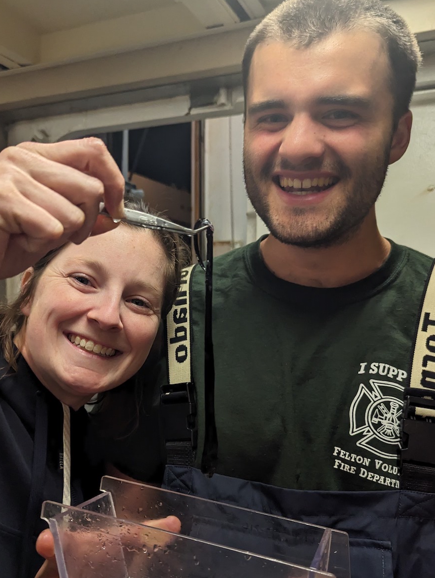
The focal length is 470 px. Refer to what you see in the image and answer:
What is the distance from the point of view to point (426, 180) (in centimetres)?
82

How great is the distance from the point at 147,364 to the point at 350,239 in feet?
1.27

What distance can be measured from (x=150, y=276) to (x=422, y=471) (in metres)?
0.48

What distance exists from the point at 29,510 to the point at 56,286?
32cm

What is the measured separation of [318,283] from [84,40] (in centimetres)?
60

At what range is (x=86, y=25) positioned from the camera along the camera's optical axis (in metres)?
0.84

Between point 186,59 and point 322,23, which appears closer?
point 322,23

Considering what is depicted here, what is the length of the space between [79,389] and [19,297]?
22cm

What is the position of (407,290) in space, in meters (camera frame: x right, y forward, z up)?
(0.29, 0.74, 0.00)

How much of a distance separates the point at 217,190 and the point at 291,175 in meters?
0.22

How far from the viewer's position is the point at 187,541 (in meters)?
0.43

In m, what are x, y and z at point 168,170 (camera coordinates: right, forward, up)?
(-0.10, 0.94, 0.23)

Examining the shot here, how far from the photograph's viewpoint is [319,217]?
0.70m

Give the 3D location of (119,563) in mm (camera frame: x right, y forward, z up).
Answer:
(-102, 479, -287)

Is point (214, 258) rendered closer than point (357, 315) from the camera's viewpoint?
No

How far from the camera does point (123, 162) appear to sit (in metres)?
0.97

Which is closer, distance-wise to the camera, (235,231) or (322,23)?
(322,23)

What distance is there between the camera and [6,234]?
1.48ft

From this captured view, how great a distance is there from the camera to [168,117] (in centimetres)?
91

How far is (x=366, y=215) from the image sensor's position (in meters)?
0.75

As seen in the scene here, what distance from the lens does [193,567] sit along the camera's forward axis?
1.46ft
